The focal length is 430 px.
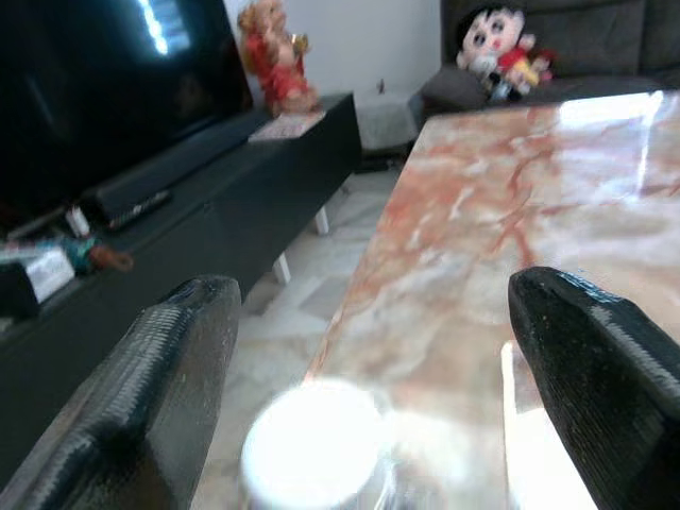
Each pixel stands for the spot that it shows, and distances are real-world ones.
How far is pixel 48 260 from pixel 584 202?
0.87m

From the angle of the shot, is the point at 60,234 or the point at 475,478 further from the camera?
the point at 60,234

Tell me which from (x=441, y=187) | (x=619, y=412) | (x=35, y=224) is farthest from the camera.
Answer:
(x=35, y=224)

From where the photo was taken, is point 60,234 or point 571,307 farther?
point 60,234

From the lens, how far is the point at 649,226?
37.6cm

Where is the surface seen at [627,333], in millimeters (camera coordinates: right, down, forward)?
(43, 13, 66)

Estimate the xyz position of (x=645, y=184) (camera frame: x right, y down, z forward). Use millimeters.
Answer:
(306, -66, 440)

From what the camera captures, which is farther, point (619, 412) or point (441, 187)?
point (441, 187)

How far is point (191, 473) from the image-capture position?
7.0cm

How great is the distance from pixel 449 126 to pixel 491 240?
0.38 m

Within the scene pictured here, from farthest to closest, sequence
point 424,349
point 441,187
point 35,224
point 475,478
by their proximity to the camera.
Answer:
point 35,224
point 441,187
point 424,349
point 475,478

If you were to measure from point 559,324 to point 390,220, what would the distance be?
39.8cm

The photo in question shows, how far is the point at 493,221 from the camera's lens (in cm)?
43.2

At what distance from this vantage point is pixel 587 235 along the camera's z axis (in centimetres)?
38.2

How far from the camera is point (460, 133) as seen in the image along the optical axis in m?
0.69

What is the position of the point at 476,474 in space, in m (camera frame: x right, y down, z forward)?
(0.067, 0.114, 0.218)

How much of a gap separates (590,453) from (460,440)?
0.18m

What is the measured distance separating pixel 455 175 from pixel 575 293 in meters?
0.49

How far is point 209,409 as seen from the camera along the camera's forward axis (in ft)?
0.26

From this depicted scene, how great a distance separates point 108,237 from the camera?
3.181 ft

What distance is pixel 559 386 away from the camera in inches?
3.18

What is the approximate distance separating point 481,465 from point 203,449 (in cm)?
19.0

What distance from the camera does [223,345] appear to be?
0.09m
